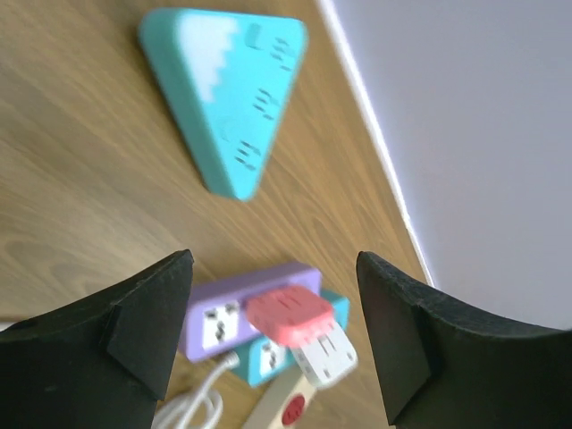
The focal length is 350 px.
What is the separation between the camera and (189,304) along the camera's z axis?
261mm

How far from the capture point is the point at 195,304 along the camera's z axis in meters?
0.262

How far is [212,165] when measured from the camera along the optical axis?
25.8cm

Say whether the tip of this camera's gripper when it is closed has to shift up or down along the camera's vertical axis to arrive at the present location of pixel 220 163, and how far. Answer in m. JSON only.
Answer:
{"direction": "up", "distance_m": 0.057}

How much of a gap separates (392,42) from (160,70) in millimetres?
241

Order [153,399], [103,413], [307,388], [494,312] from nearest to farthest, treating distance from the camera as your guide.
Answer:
[103,413]
[153,399]
[307,388]
[494,312]

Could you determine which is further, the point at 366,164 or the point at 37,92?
the point at 366,164

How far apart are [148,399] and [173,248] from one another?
0.179 m

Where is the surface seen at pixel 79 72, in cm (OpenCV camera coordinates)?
(-12.4, -8.7, 20.6)

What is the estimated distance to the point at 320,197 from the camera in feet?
1.298

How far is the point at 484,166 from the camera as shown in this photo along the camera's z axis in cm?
42.1

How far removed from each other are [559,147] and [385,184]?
0.207m

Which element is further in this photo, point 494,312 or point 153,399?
point 494,312

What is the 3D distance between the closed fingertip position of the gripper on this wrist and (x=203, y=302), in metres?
0.139

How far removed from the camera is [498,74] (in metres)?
0.320

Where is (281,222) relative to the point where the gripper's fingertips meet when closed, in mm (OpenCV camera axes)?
(-1, -13, 207)

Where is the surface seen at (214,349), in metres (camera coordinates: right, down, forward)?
(-0.059, 0.104, 0.280)

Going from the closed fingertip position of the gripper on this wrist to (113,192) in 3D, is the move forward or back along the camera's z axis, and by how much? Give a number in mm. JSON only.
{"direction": "forward", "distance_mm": 84}

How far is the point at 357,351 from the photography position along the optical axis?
1.770 feet

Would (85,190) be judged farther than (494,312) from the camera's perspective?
No

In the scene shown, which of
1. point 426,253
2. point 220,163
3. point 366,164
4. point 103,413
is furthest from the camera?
point 426,253

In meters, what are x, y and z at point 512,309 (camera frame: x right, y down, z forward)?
(0.453, 0.182, 0.700)

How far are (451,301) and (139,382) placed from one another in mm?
88

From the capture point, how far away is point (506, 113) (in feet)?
1.143

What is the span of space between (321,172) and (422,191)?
8.51 inches

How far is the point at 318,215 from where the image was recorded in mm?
399

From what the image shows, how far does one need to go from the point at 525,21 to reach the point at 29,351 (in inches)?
14.32
